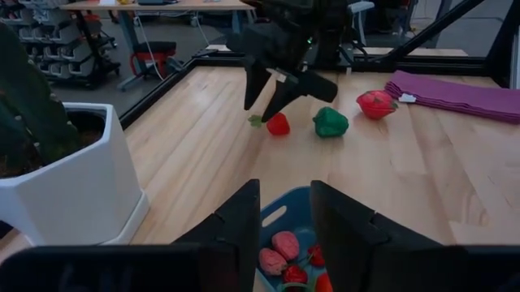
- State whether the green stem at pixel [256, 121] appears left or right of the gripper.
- Left for the green stem at pixel [256, 121].
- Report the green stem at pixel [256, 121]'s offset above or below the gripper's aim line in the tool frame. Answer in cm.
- It's 5.6 cm down.
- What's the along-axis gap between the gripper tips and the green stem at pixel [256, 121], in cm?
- Approx. 34.8 cm.
